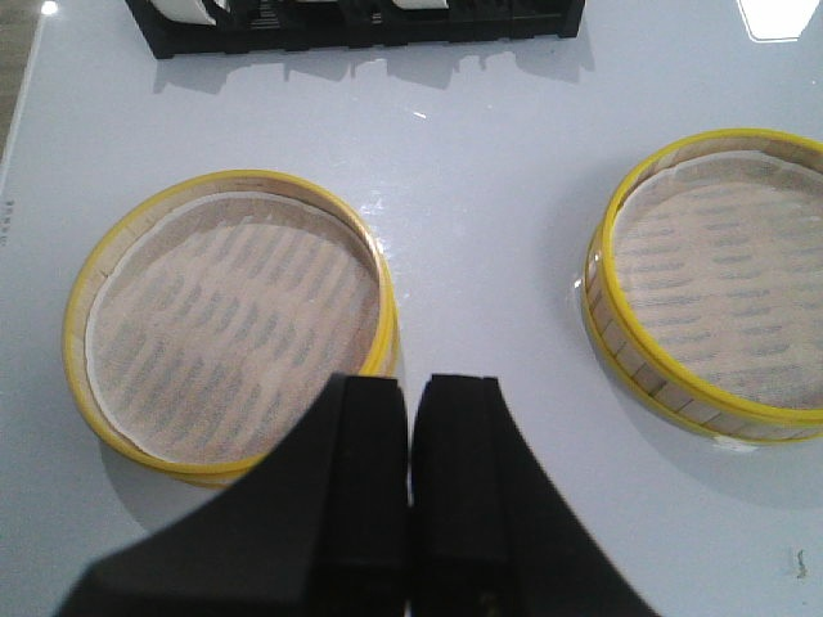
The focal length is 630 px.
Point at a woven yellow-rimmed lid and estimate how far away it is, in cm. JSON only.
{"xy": [238, 288], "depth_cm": 47.3}
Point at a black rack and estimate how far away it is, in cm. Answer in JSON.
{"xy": [252, 25], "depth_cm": 58.8}
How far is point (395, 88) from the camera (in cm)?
57.9
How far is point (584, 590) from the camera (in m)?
0.067
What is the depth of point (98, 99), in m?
0.582
